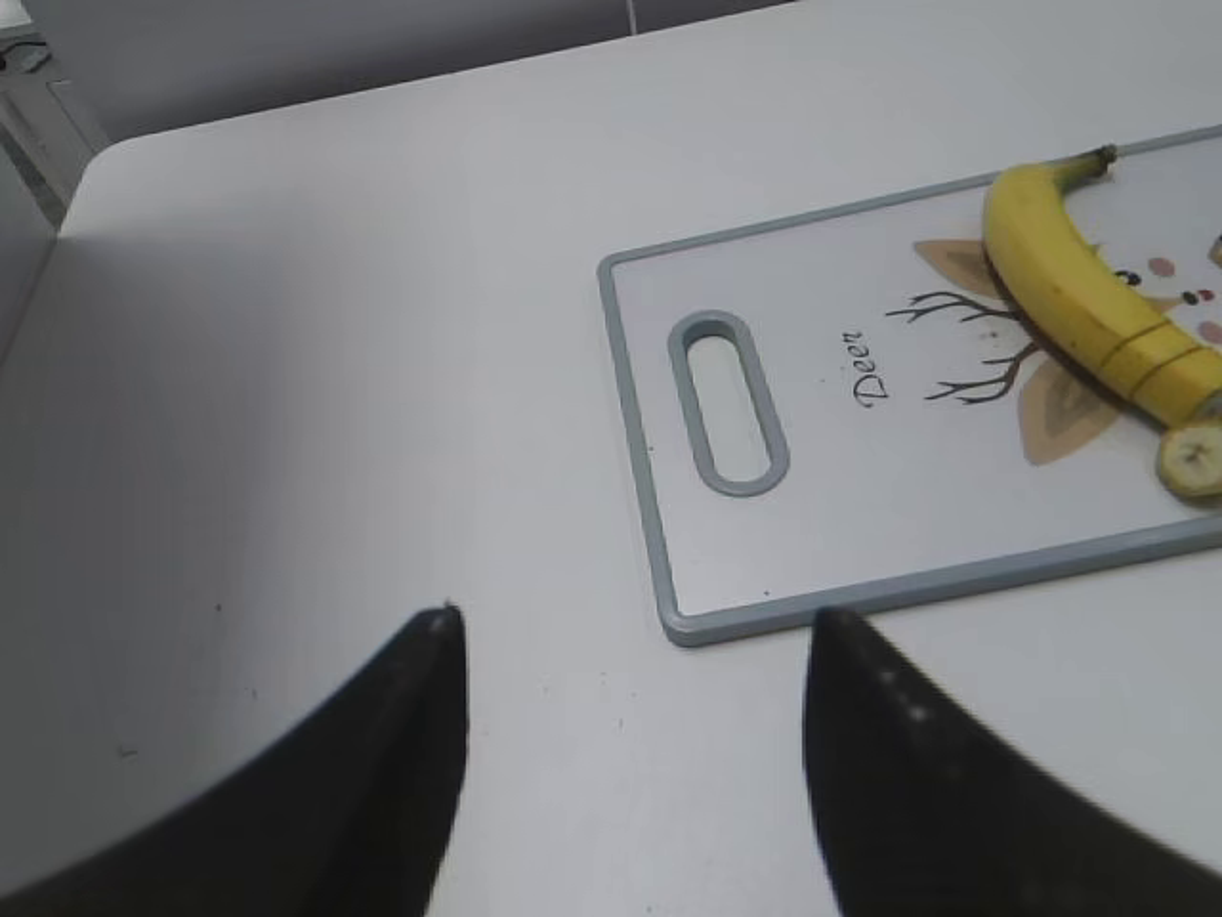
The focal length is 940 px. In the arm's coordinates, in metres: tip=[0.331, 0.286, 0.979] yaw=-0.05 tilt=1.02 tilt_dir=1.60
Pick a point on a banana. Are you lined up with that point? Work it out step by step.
Banana: pixel (1104, 325)
Going straight down, the gripper lands: below the image
Error right in the image ≈ 0.169 m
Error up in the image ≈ 0.212 m
Image right, in the arm's axes = (cos(yaw), sin(yaw)) = (cos(-0.05), sin(-0.05)) = (0.999, -0.050)
Image up, in the arm's axes = (-sin(yaw), cos(yaw)) = (0.050, 0.999)
Move = error right × image right + error up × image up = 0.169 × (0.999, -0.050) + 0.212 × (0.050, 0.999) = (0.179, 0.203) m
New position = tip + move = (0.331, 0.286) + (0.179, 0.203) = (0.510, 0.489) m
Distance to move = √(0.179² + 0.203²) = 0.271 m
Lined up (within 0.02 m)? 0.271 ≥ 0.02, so no
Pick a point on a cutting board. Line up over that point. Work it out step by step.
Cutting board: pixel (940, 459)
Going straight down, the gripper lands: below the image
Error right in the image ≈ 0.103 m
Error up in the image ≈ 0.173 m
Image right, in the arm's axes = (cos(yaw), sin(yaw)) = (cos(-0.05), sin(-0.05)) = (0.999, -0.050)
Image up, in the arm's axes = (-sin(yaw), cos(yaw)) = (0.050, 0.999)
Move = error right × image right + error up × image up = 0.103 × (0.999, -0.050) + 0.173 × (0.050, 0.999) = (0.112, 0.168) m
New position = tip + move = (0.331, 0.286) + (0.112, 0.168) = (0.443, 0.454) m
Distance to move = √(0.112² + 0.168²) = 0.202 m
Already lined up (within 0.02 m)? 0.202 ≥ 0.02, so no
